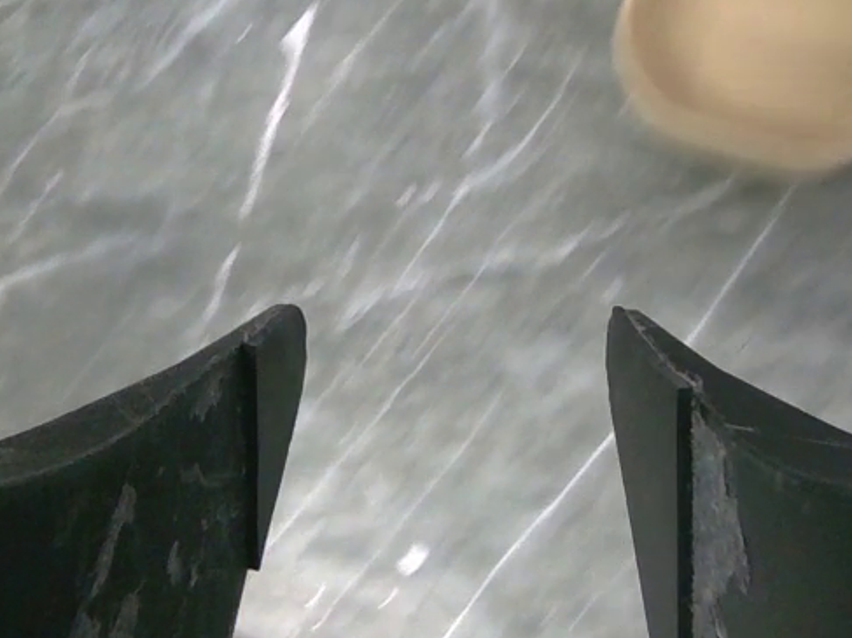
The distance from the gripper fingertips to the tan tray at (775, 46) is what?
~208 mm
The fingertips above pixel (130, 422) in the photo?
yes
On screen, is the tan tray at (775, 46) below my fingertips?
no
